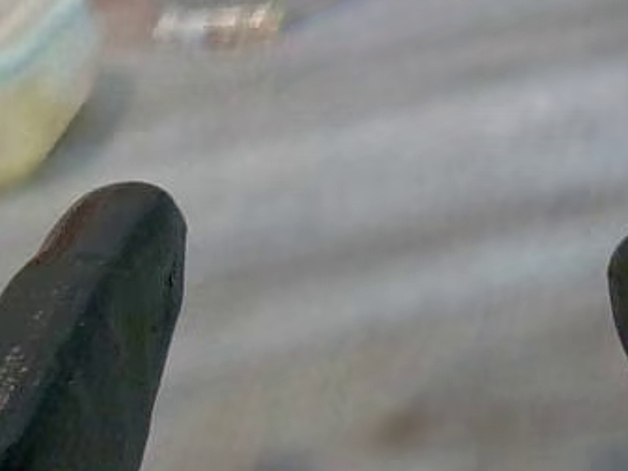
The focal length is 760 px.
Between the surface at (403, 447) and the surface at (573, 2), which is at greater depth? The surface at (573, 2).
Find the distance between the surface at (258, 285) and the camera. (in mm) Around 205 mm.
How far off is the surface at (608, 198) from whoever took this picture? (in mm) Around 231 mm.
Find the distance between the surface at (125, 2) and the camera. (in mm) Around 371 mm.
Is the surface at (112, 354) less than 130 mm away from where the picture was taken? Reply YES or NO. YES.
Q: distance between the surface at (258, 285) and the surface at (403, 447)? (in mm) Around 63 mm.
Tell me the distance between the camera and the surface at (185, 177). (in mm) Around 249 mm.
